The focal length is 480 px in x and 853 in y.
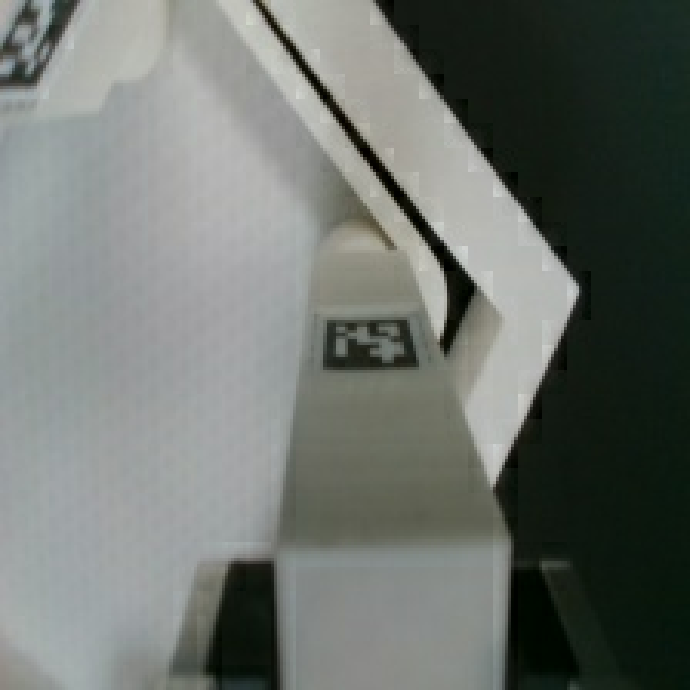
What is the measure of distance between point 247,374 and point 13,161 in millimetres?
95

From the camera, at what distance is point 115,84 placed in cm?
17.8

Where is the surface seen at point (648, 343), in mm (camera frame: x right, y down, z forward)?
(128, 1, 209)

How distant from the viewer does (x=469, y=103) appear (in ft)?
0.616

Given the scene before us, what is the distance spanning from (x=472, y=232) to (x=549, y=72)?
56mm

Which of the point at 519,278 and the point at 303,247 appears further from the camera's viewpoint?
the point at 303,247

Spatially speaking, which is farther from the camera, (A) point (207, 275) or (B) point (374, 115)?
(A) point (207, 275)

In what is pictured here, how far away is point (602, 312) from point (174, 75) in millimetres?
179

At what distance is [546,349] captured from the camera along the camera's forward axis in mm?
174

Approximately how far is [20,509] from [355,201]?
0.154 metres

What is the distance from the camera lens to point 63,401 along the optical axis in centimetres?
19.5

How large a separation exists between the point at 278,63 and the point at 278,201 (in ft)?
0.110

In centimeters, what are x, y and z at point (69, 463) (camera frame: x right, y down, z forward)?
(-11.4, 2.8, 19.9)

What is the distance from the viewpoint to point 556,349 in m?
0.206

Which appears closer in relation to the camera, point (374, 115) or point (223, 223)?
point (374, 115)

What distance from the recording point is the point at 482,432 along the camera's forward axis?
0.582 ft

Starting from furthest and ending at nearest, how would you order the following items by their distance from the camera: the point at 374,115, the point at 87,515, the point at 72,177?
1. the point at 87,515
2. the point at 72,177
3. the point at 374,115

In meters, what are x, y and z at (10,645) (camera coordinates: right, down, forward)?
(-0.146, 0.074, 0.209)

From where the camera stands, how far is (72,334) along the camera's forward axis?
7.52 inches

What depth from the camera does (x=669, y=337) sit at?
20.9 centimetres

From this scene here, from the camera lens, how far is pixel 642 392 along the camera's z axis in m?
0.212

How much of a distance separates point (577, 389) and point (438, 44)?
0.334 ft

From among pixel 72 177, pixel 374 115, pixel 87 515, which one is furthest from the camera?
pixel 87 515
